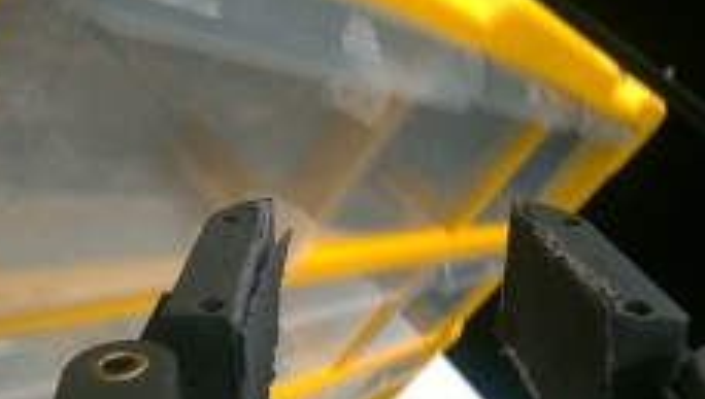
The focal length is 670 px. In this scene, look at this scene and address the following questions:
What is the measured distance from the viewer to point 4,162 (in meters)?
0.112

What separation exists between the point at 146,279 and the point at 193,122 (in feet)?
0.153

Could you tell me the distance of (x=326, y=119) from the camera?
17.6cm

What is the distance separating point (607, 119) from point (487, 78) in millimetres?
136

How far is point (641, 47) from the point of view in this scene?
133.9 cm

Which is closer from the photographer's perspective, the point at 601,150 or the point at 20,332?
the point at 20,332

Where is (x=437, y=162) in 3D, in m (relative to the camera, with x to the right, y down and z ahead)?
(0.031, -0.013, 0.245)

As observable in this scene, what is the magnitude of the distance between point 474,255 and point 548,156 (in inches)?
2.40

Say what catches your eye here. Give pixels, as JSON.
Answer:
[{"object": "clear drawer fronts", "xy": [143, 134]}]

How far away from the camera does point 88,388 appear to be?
66 mm

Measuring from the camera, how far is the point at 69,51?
0.347 ft

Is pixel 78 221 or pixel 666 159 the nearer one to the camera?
pixel 78 221

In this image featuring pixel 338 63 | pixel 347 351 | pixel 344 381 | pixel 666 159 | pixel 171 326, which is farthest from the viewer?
pixel 666 159

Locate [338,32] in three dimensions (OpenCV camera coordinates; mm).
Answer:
(-3, -30, 122)

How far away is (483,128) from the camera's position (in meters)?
0.249

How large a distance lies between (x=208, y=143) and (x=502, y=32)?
80mm

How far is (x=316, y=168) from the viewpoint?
0.190 meters

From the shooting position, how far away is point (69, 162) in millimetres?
122
